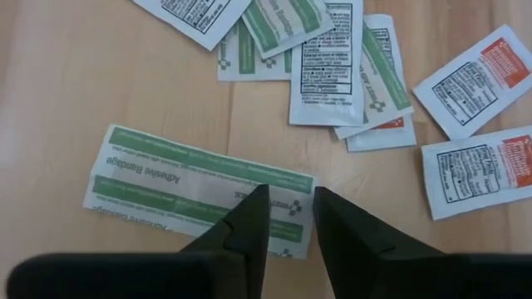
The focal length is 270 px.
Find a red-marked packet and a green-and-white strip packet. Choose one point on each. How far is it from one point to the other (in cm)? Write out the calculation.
Red-marked packet: pixel (477, 167), depth ≈ 10.9 cm
Green-and-white strip packet: pixel (167, 185), depth ≈ 10.1 cm
Offset across the image ≈ 12.3 cm
Depth offset = 10.9 - 10.1 = 0.8 cm
Straight-line distance = sqrt(offset across the image^2 + depth offset^2) = sqrt(12.3^2 + 0.8^2) = 12.3 cm
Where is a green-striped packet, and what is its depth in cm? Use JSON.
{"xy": [243, 66], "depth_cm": 10.7}
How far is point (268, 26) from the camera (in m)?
0.109
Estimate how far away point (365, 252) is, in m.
0.063
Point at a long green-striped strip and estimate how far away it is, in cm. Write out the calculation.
Position in the image: (155, 146)
Edges: (111, 135), (311, 187)
Apparent size = sqrt((311 - 111)^2 + (187 - 135)^2) = 207 px
Real size ≈ 7.8 cm
Distance from the camera = focal length * real size / apparent size = 270 * 7.8 / 207 = 10.2 cm
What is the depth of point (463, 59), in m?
0.113
